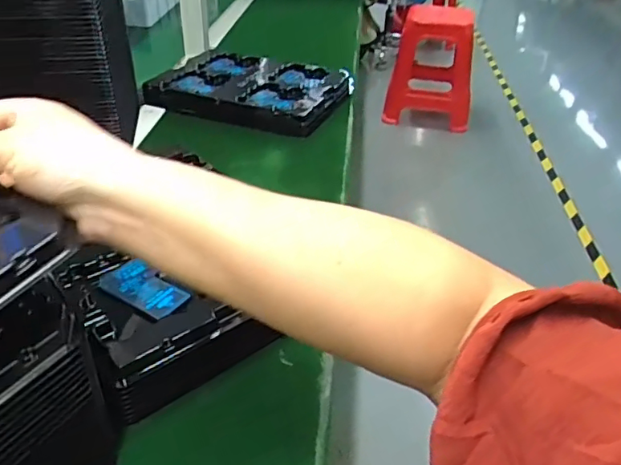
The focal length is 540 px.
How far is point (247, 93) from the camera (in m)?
0.89
